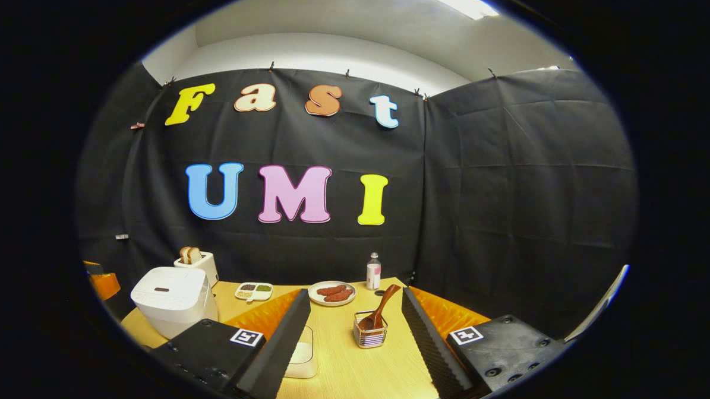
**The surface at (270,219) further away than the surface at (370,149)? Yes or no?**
no

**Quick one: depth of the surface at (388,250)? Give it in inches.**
42.1

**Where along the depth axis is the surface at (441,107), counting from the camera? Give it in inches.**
46.3

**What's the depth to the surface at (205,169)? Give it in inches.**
28.8

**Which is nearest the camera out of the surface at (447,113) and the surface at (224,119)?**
surface at (224,119)

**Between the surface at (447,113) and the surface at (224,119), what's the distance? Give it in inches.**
56.2

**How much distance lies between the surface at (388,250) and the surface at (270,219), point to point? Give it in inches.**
27.0

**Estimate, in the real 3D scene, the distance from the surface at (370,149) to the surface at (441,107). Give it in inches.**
28.9

